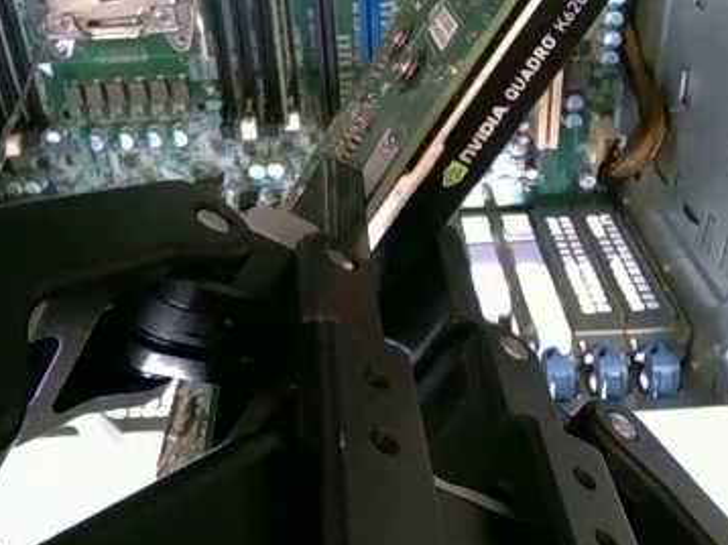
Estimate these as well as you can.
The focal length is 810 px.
<question>What's the camera's distance to the point at (253, 482) (centimetres)? Round it. Spell it out.</question>
<answer>Eight centimetres.</answer>
<question>what is distance of the point at (167, 304) to the camera
[centimetres] Round it. Spell it out.</question>
<answer>Eleven centimetres.</answer>
<question>Which is further into the scene, the point at (74, 354) or the point at (726, 232)?</question>
<answer>The point at (726, 232).</answer>
